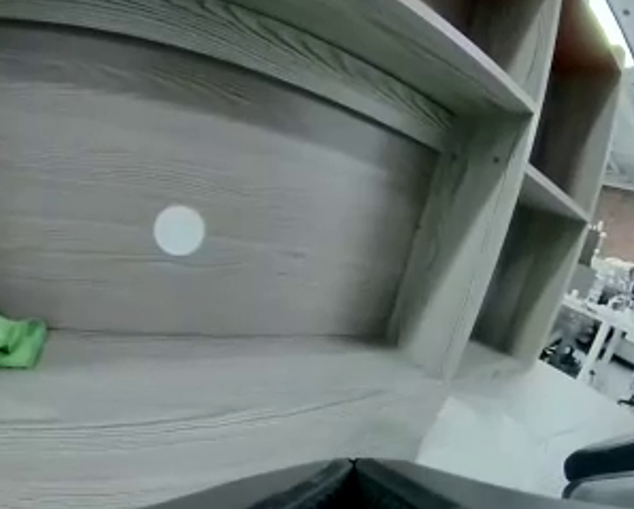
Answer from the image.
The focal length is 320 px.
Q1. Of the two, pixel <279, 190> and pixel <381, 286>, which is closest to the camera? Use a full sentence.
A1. Checking pixel <279, 190> against pixel <381, 286>, the one with less depth is pixel <279, 190>.

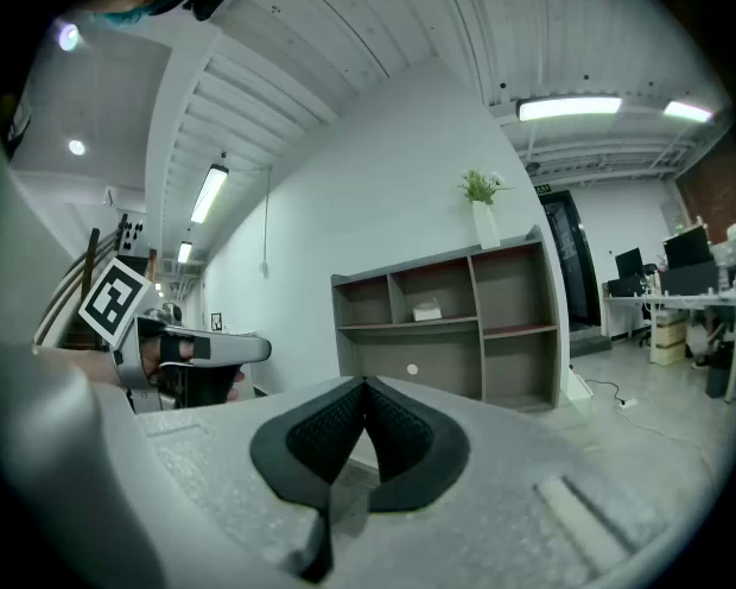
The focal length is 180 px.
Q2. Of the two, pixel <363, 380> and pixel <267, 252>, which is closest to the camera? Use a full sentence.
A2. Checking pixel <363, 380> against pixel <267, 252>, the one with less depth is pixel <363, 380>.

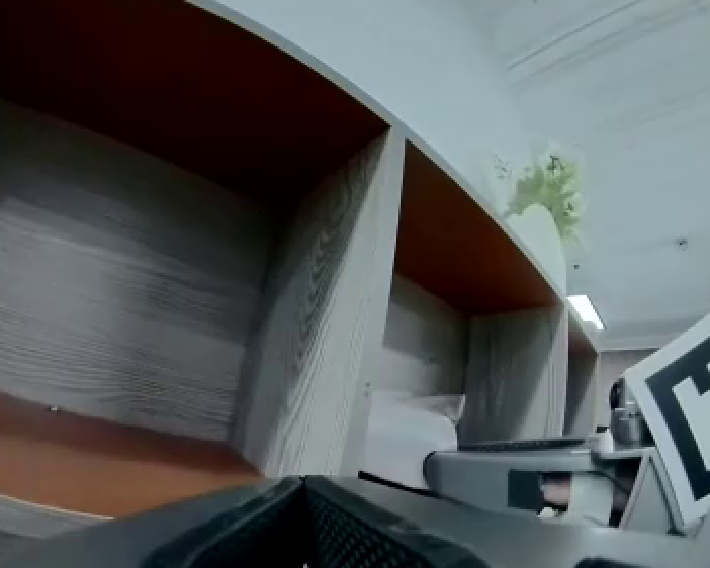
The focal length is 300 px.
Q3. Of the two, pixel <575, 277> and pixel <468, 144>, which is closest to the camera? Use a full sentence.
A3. Checking pixel <575, 277> against pixel <468, 144>, the one with less depth is pixel <468, 144>.

